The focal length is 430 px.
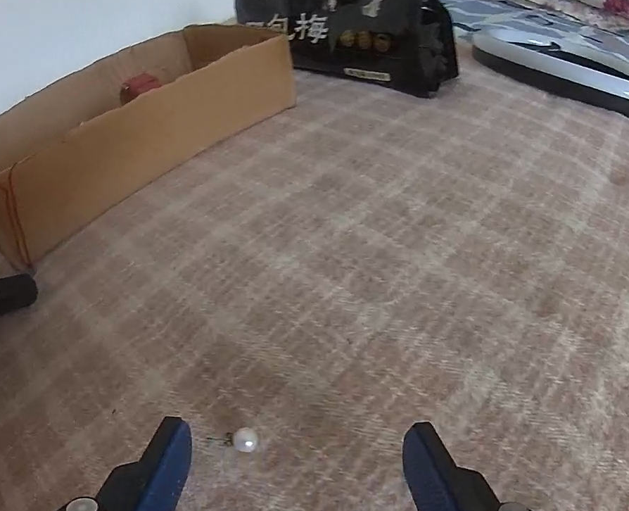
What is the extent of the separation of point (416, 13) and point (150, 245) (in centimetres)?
26.8

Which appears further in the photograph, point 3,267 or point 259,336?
point 3,267

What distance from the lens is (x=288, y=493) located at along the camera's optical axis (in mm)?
121

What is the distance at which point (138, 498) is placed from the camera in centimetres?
7.0

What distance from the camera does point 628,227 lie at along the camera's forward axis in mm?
201

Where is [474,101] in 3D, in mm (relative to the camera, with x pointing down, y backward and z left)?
(-133, -331, -134)

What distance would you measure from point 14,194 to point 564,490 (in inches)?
11.32

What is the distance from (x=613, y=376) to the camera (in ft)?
0.445

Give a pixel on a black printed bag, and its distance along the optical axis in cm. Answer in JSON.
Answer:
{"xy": [345, 10], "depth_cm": 34.9}

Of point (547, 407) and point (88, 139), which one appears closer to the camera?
point (547, 407)

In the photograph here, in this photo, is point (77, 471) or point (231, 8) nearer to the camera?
point (77, 471)

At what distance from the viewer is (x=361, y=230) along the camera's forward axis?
212mm

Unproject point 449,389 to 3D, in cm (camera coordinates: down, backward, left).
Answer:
(4.6, -14.2, -4.8)

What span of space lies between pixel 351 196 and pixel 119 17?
50.4 cm

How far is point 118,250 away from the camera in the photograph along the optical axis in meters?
0.223

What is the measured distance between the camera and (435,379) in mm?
147

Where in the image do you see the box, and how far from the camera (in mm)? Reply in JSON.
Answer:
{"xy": [120, 140], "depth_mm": 238}

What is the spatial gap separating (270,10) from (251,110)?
0.579ft

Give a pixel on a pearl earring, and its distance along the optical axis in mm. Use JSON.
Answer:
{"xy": [247, 440], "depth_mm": 132}

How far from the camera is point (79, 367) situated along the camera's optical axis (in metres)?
0.166
